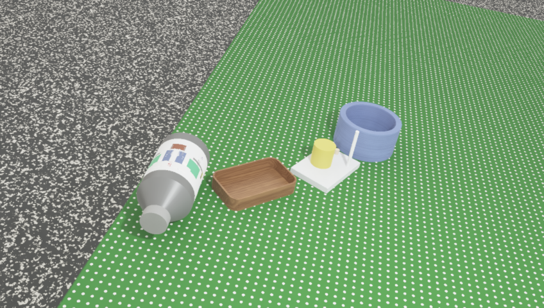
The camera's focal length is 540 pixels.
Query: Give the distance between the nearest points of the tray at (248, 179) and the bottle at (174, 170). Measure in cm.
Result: 1.0 cm
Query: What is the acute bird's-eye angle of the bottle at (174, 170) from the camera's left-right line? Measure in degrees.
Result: 83 deg
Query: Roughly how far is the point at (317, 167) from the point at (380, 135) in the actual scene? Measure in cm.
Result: 10.4 cm
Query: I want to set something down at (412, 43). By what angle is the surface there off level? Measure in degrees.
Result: 0 deg
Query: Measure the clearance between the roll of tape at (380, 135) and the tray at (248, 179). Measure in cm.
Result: 11.8 cm
